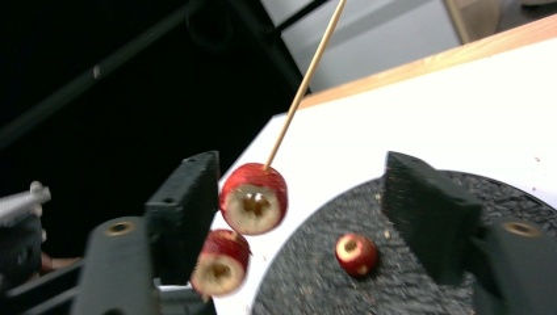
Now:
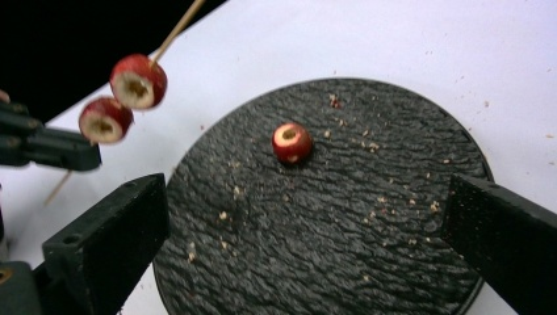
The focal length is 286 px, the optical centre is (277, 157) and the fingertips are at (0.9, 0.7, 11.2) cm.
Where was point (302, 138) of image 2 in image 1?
[365, 246]
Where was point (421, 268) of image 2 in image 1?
out of view
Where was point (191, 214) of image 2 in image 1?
out of view
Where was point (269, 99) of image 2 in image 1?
[320, 215]
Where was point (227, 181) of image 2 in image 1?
[305, 310]
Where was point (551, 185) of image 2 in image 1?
out of view
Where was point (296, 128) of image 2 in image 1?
[355, 237]
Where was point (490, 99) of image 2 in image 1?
[539, 153]
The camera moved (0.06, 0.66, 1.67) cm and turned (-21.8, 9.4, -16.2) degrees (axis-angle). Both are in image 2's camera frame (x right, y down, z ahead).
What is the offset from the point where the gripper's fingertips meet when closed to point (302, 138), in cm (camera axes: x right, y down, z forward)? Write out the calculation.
In image 1: (365, 246)
Lens distortion: small
Without the rotation = (365, 246) rotated by (21.8, -9.4, 16.2) degrees = (302, 147)
Shift in y = 147 - 138 = 9 px, too small to triangulate
Depth by eye ≈ 20.3 cm
Right of the camera = (x - centre x) * depth / focal length = (302 - 277) * 20.3 / 286 = 1.8 cm
Down from the camera = (y - centre y) * depth / focal length = (138 - 157) * 20.3 / 286 = -1.3 cm
From the fingertips = (right, down, depth) - fingertips = (1.8, -1.3, 20.3) - (0.9, 0.7, 11.2) = (0.9, -2.0, 9.1) cm
Would the fingertips close on that exact spot? no
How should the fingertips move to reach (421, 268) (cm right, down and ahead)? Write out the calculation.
In image 1: out of view, so can't triangulate
Depth by eye ≈ 13.6 cm
Right of the camera = (x - centre x) * depth / focal length = (421 - 277) * 13.6 / 286 = 6.8 cm
Down from the camera = (y - centre y) * depth / focal length = (268 - 157) * 13.6 / 286 = 5.3 cm
From the fingertips = (right, down, depth) - fingertips = (6.8, 5.3, 13.6) - (0.9, 0.7, 11.2) = (5.9, 4.6, 2.4) cm
Would the fingertips close on that exact spot? no
